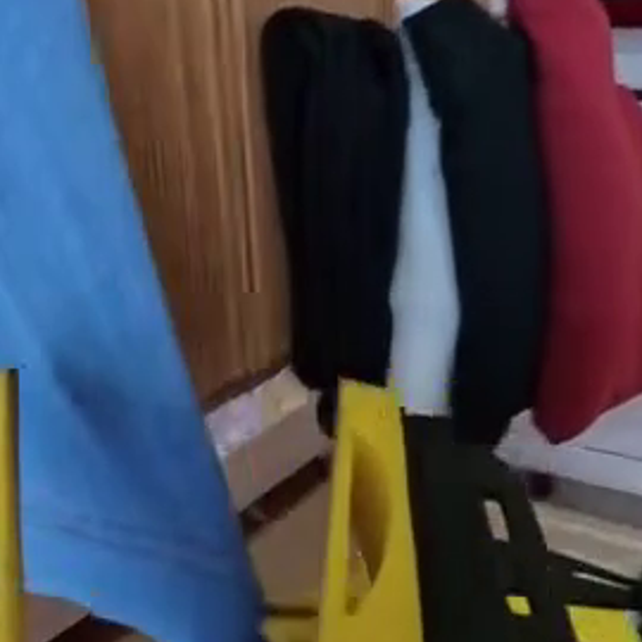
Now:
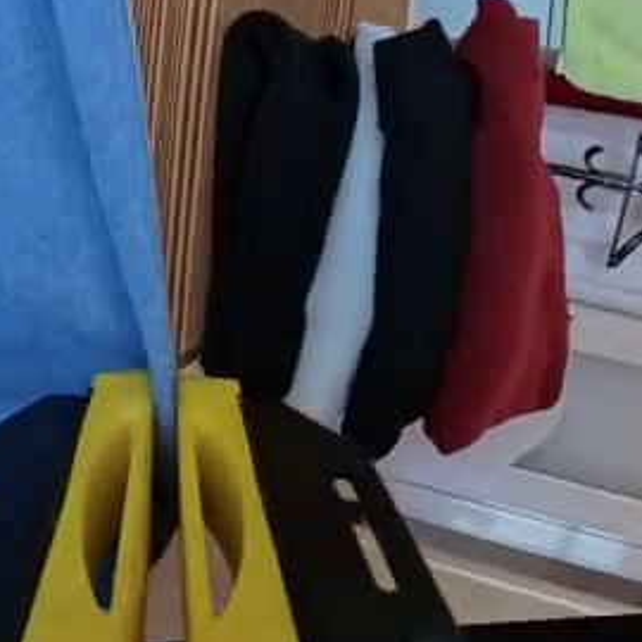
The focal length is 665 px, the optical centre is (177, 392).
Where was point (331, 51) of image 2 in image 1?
[371, 33]
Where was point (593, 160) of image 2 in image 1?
out of view
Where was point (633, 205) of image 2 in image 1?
out of view
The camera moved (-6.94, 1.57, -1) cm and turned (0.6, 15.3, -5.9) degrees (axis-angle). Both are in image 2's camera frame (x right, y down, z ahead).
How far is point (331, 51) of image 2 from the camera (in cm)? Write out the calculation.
In image 1: (371, 33)
Lens distortion: too large to triangulate
Depth by eye ≈ 45.8 cm
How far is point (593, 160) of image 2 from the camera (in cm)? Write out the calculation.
In image 1: out of view, so can't triangulate
Depth by eye ≈ 206.5 cm
